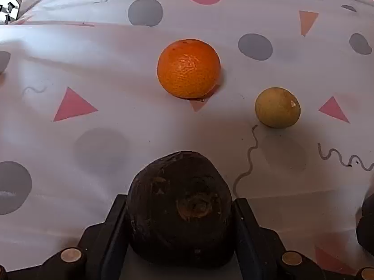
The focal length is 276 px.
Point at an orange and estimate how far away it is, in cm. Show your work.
Pixel: (188, 68)
Edge pixels: (156, 69), (221, 69)
Span in pixels = 221 - 156 = 65 px
Actual span ~ 4.0 cm
Distance = focal length * actual span / span in pixels = 276 * 4.0 / 65 = 17.0 cm
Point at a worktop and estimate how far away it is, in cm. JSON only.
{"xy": [362, 88], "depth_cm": 20.7}
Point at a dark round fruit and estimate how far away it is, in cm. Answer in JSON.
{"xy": [180, 204], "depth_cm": 9.8}
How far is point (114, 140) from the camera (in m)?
0.146
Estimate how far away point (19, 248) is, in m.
0.098
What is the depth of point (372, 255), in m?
0.108
